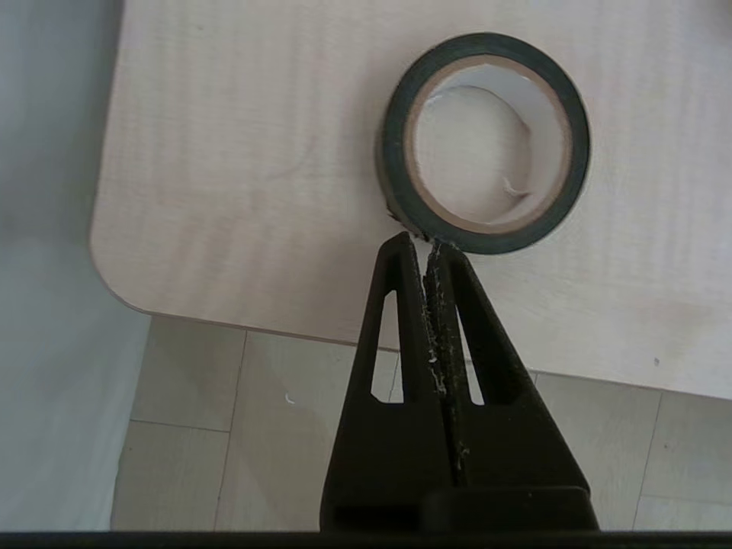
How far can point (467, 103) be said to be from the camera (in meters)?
0.14

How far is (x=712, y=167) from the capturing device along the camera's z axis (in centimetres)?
14.7

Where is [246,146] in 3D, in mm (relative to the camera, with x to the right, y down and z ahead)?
(-33, -35, 136)

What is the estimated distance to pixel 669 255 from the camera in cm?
14.9

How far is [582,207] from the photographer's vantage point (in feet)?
0.48

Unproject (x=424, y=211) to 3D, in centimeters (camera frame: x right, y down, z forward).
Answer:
(1.5, -1.7, 13.2)

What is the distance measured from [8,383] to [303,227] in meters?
0.12

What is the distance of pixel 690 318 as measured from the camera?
152mm

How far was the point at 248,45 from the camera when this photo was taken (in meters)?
0.13

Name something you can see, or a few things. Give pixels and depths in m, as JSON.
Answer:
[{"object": "light wooden tabletop", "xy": [241, 191], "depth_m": 0.137}]

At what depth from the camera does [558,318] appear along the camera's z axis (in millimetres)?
148

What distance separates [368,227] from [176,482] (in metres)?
0.71

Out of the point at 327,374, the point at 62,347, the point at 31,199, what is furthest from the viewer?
the point at 327,374

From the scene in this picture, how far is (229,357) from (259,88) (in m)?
0.62

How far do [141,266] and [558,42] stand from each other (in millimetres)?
133

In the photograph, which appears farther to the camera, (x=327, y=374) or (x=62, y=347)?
(x=327, y=374)

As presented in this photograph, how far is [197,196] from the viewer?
13.7 centimetres

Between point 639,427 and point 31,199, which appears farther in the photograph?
point 639,427
